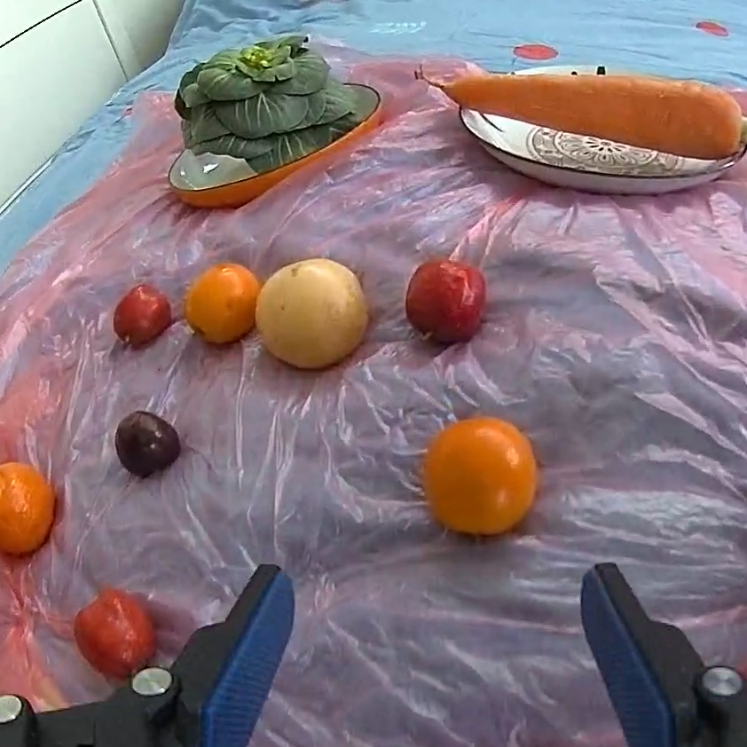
Compared with the smooth round orange @ (479,465), which side edge of the frame is the long orange carrot farther from, right or left?
a) right b) left
=> b
Suppose a detector swapped the horizontal pixel positions of the long orange carrot and the smooth round orange @ (479,465), with x growing rightward. Would the x-value it gives the long orange carrot be too small or too large?
a) too large b) too small
=> b
I want a half-size crop that includes the part of the orange oval dish @ (238,192). Which half do I discard, left or right?
a) left b) right
=> b
Panning which way, right or left, would carry the orange oval dish @ (238,192) out of view before it ever reaches the centre?
a) right b) left
=> a
Would a line sliding down from the top of the photo reach the long orange carrot before the smooth round orange @ (479,465)?
a) yes b) no
=> a
